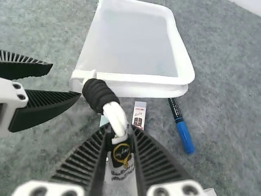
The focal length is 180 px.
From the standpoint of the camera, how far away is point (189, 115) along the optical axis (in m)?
0.257

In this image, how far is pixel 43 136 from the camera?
23.3cm

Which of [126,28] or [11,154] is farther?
[126,28]

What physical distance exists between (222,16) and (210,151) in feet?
0.841

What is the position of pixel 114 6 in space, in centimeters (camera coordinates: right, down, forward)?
(-3.5, -16.5, 33.1)

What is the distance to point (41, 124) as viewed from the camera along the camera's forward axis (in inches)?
9.41

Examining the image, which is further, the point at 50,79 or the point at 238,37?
the point at 238,37

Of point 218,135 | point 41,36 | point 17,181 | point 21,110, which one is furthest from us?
point 41,36

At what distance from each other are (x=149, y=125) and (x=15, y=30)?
266mm

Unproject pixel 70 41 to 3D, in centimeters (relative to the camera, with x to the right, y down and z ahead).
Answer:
(-10.3, -9.2, 29.8)

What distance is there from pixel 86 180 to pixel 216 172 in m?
0.200

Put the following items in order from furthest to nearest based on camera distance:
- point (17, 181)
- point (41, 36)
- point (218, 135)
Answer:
point (41, 36), point (218, 135), point (17, 181)

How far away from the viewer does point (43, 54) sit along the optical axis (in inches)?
11.21

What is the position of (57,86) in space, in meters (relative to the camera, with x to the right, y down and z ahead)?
(-0.111, -0.017, 0.263)

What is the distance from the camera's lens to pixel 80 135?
0.236m

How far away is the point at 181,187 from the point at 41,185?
5.5 cm

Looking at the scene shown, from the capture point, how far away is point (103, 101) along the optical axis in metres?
0.120

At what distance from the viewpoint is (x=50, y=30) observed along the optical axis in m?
0.304

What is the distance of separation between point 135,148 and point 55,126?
6.70 inches

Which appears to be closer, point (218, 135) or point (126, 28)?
point (218, 135)

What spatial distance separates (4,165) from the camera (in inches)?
8.54

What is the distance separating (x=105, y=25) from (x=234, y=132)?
258 mm

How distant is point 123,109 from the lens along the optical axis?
25.3 centimetres
